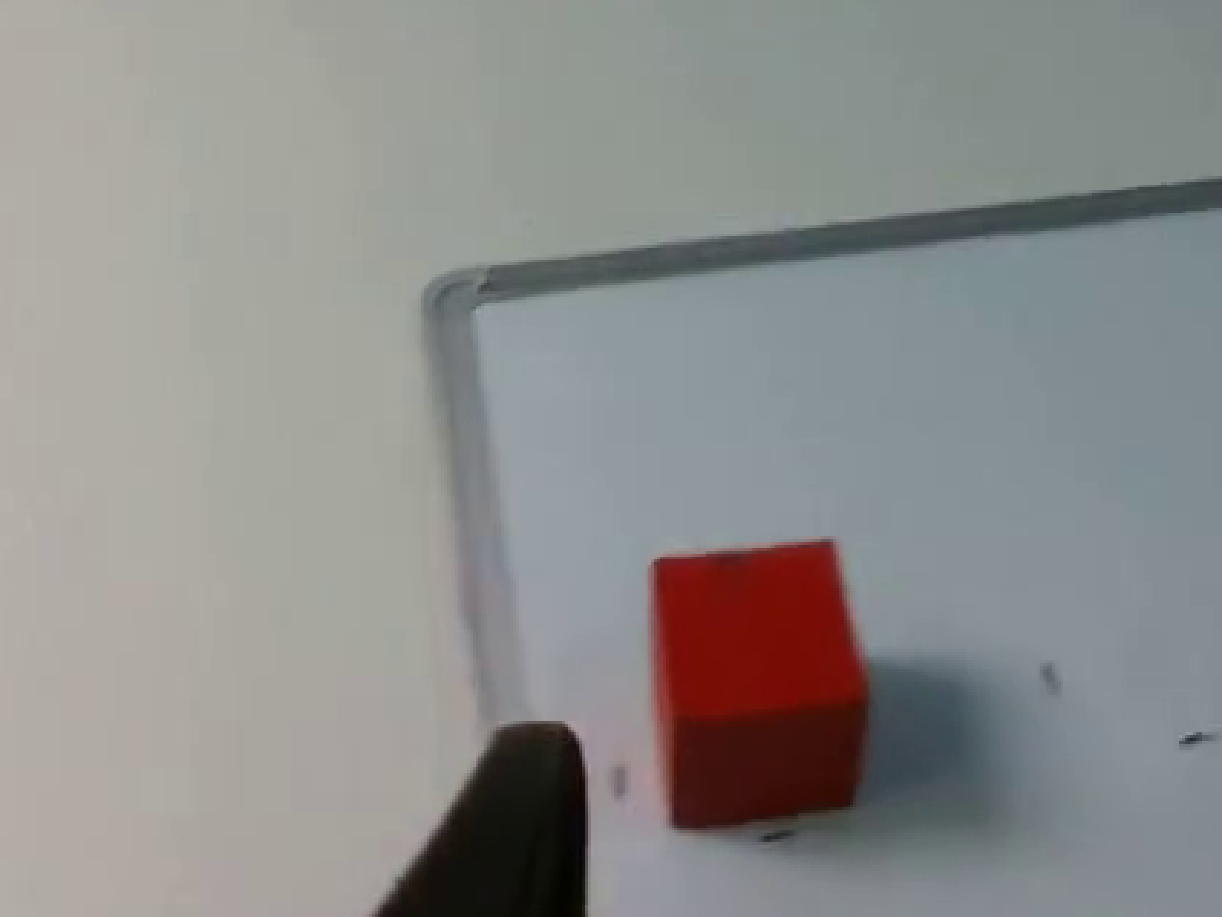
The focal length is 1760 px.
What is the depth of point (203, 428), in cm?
56.8
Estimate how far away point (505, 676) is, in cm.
49.7
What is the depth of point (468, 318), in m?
0.60
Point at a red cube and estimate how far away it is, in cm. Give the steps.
Location: (753, 679)
Edge pixels: (747, 548), (773, 818)
Size in the image = sqrt((773 - 747)^2 + (818 - 548)^2) = 271 px
True size ≈ 7.0 cm
Depth = focal length * true size / size in the image = 1760 * 7.0 / 271 = 45.5 cm
